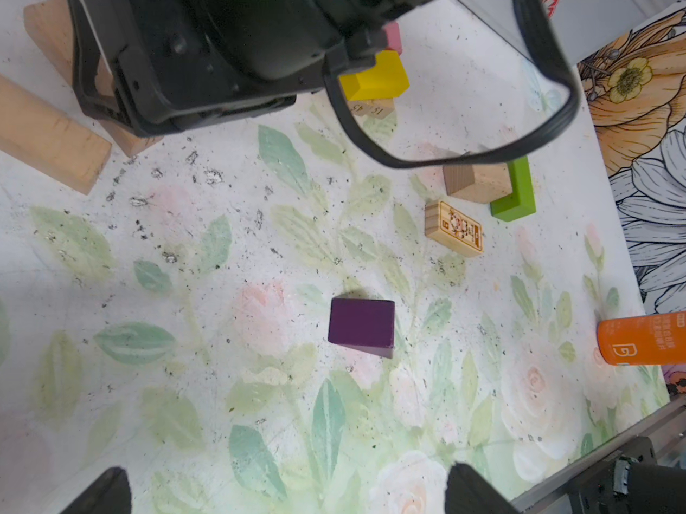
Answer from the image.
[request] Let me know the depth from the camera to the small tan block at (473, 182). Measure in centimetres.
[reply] 32.4 cm.
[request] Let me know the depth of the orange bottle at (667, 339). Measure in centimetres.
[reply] 39.2 cm.
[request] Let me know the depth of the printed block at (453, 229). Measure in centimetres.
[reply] 31.5 cm.
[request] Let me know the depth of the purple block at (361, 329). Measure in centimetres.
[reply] 23.9 cm.
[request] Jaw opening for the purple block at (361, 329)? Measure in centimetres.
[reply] 4.3 cm.
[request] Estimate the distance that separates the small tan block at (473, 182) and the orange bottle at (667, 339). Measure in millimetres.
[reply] 288 mm.
